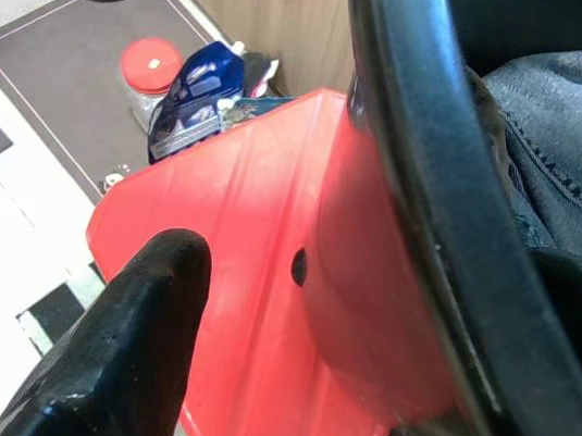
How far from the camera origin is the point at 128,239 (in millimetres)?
329

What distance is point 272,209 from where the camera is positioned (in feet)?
1.12

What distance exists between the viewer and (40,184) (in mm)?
824

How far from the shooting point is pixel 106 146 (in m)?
0.83

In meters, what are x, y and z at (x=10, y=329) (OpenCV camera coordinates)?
(-0.454, 0.182, 0.736)

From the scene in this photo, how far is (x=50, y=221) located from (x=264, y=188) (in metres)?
0.62

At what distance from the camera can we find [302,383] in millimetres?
299

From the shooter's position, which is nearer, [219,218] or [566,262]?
[566,262]

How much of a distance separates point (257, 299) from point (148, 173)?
0.420ft

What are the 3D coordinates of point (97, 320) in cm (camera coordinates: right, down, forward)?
(-2.8, 1.5, 6.5)

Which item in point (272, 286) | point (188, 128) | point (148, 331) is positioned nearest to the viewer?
point (148, 331)

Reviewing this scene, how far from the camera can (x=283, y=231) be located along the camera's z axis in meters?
0.33

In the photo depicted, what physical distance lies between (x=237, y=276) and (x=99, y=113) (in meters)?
0.67

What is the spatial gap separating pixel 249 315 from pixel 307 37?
23.02 inches

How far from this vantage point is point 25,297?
759mm

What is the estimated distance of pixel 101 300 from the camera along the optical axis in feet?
0.23

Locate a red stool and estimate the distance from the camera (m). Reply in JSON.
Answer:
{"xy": [249, 270], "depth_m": 0.325}

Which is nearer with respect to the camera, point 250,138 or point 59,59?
point 250,138
